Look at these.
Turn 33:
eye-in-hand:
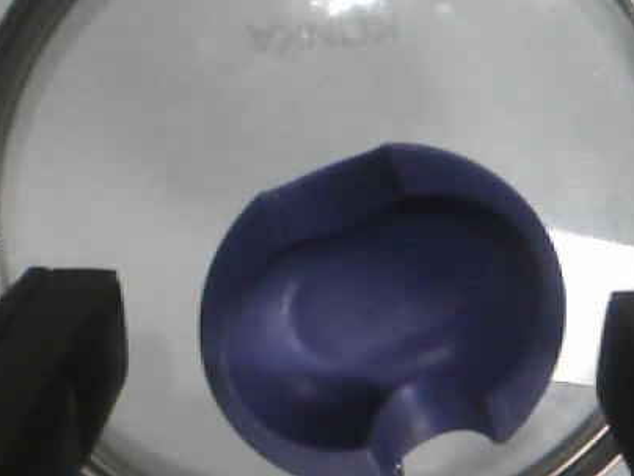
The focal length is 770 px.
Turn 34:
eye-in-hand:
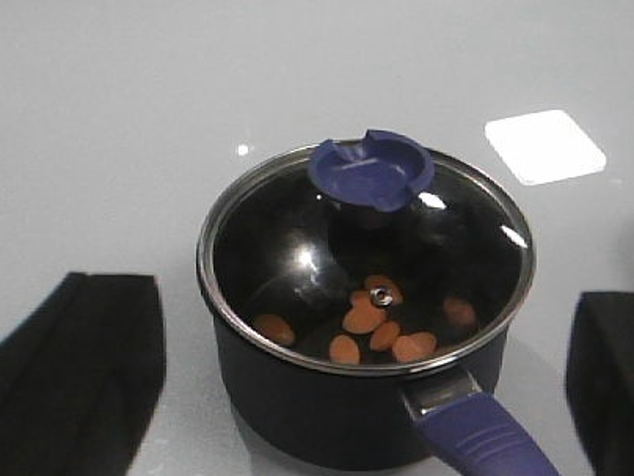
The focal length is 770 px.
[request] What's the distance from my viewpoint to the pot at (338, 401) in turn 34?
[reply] Approx. 36.6 cm
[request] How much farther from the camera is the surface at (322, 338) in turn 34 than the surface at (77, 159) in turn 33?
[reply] 19.1 cm
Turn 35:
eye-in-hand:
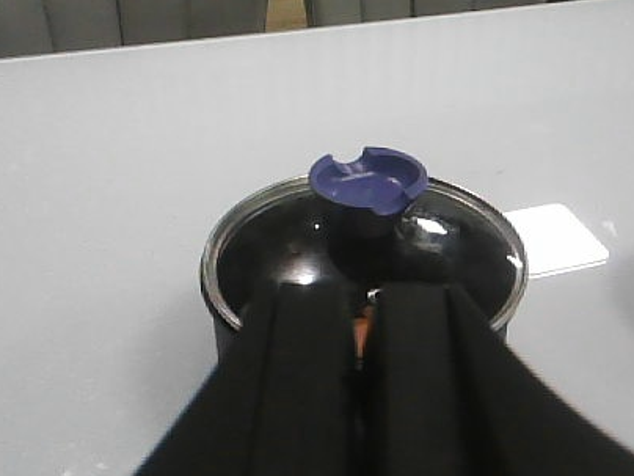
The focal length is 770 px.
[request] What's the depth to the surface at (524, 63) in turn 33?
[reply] Approx. 17.8 cm
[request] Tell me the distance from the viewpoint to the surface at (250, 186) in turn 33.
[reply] Approx. 18.4 cm
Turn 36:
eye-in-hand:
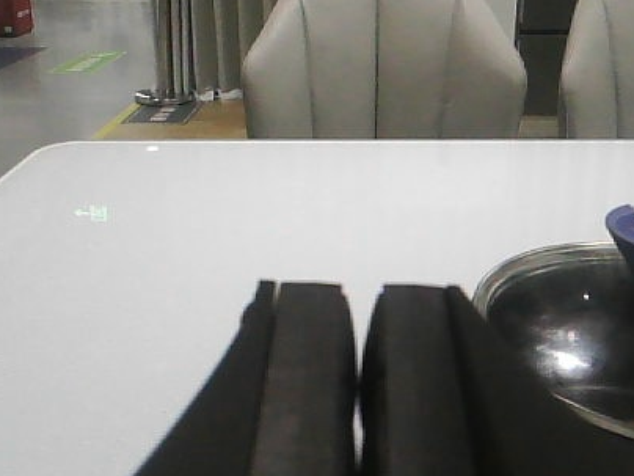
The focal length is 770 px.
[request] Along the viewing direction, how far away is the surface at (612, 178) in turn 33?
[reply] Approx. 18.7 cm
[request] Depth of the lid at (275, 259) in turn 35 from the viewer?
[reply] Approx. 42.3 cm
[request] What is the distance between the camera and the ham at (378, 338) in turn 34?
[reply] Approx. 36.8 cm
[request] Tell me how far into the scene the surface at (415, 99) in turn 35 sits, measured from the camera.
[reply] Approx. 77.4 cm
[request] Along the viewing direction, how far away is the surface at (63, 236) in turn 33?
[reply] Approx. 18.7 cm
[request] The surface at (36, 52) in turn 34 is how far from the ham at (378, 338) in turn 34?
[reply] Approx. 50.6 cm
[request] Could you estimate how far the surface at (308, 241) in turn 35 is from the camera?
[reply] Approx. 41.7 cm
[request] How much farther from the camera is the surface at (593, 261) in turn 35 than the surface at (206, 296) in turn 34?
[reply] 16.4 cm
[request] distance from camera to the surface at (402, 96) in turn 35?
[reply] Approx. 78.1 cm
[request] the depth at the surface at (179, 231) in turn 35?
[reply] Approx. 59.2 cm
